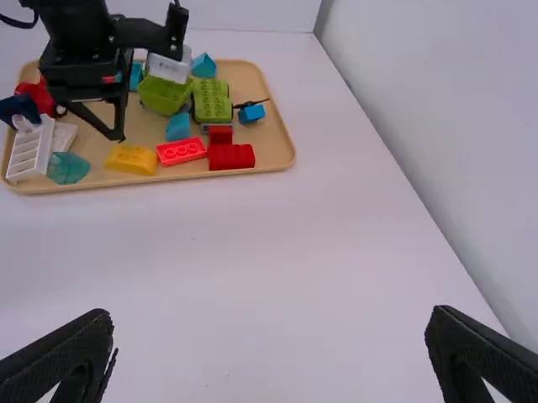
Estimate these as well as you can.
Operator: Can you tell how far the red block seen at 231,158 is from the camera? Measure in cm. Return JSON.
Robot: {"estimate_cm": 45.4}
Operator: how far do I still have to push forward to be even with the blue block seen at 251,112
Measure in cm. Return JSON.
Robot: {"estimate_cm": 44.3}
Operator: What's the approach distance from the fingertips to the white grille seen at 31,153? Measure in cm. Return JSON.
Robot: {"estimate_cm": 30.9}
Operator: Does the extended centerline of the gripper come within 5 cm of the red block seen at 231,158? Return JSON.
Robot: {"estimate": false}
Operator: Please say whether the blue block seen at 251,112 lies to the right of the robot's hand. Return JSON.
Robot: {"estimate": false}
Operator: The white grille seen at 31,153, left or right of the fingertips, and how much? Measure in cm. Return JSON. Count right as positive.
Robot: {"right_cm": -28.9}
